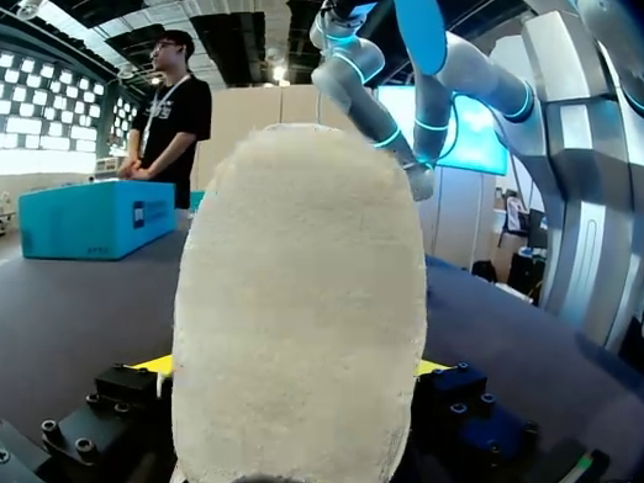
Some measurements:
**Which is nearest the camera out of the spot at <121, 258> and the spot at <143, 78>? Reply in plain English.**
The spot at <121, 258>, I think.

**Camera-to-spot at <222, 101> range? (Unit: feet) Reply in plain English.**
Roughly 6.8 ft from the viewpoint.

**Compute the depth of the spot at <483, 200> in camera coordinates. (Unit: feet) Reply in plain English.**
It's 8.2 ft away.

**Identify the one closer to the camera: the spot at <517, 250> or the spot at <378, 113>. Reply in plain English.**
The spot at <378, 113>, it seems.

**From the viewpoint of this shot, is the spot at <431, 211> under 12 ft away?**
yes

